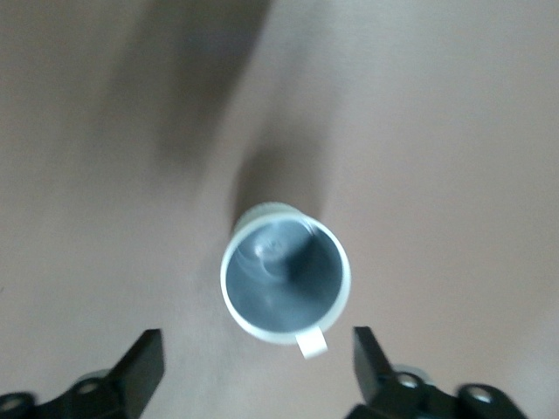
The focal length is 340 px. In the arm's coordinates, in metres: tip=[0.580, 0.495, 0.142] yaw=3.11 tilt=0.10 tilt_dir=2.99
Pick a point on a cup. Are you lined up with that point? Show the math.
Cup: at (286, 275)
Spot straight below the gripper: (252, 266)
Error right in the picture ~ 0.027 m
Error up in the picture ~ -0.008 m
Picture right, in the arm's axes = (cos(yaw), sin(yaw)) = (cos(3.11), sin(3.11)) = (-1.000, 0.032)
Picture up, in the arm's axes = (-sin(yaw), cos(yaw)) = (-0.032, -1.000)
Move = error right * picture right + error up * picture up = 0.027 * (-1.000, 0.032) + (-0.008) * (-0.032, -1.000) = (-0.027, 0.009) m
Goal = tip + move = (0.580, 0.495) + (-0.027, 0.009) = (0.553, 0.504) m
Distance to move = sqrt((-0.027)**2 + 0.009**2) = 0.028 m
Lined up (within 0.02 m)? 0.028 >= 0.02, so no
